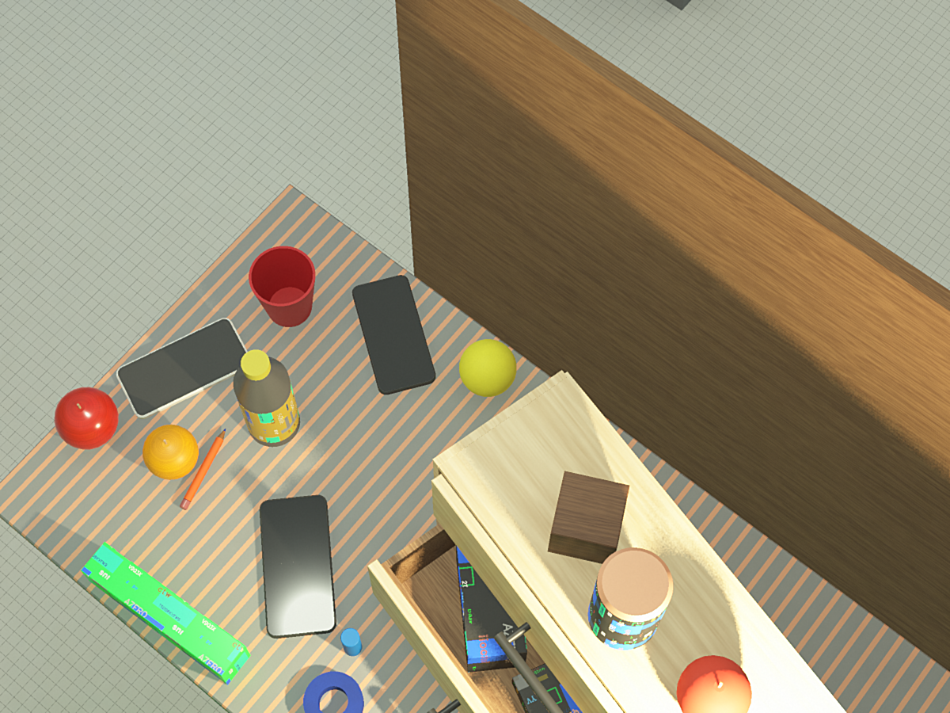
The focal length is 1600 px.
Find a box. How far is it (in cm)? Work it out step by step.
Position in the image: (166, 613)
Edge pixels: (91, 557), (240, 668)
Apparent size = √((240 − 91)² + (668 − 557)²) = 186 px
Actual size ≈ 20.3 cm
Distance = focal length × actual size ÷ apparent size = 1600 × 20.3 ÷ 186 = 174.6 cm
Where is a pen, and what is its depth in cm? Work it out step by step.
Position in the image: (203, 471)
Edge pixels: (182, 509), (225, 428)
Apparent size = √((225 − 182)² + (509 − 428)²) = 92 px
Actual size ≈ 10.5 cm
Distance = focal length × actual size ÷ apparent size = 1600 × 10.5 ÷ 92 = 182.6 cm
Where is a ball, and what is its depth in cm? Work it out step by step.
Position in the image: (488, 367)
Edge pixels: (459, 367), (516, 367)
Apparent size = 516 − 459 = 57 px
Actual size ≈ 6.5 cm
Distance = focal length × actual size ÷ apparent size = 1600 × 6.5 ÷ 57 = 182.5 cm
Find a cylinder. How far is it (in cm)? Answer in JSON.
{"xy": [351, 642], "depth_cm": 170.9}
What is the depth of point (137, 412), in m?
1.852
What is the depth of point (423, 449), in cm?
184.5
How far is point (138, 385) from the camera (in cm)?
186.5
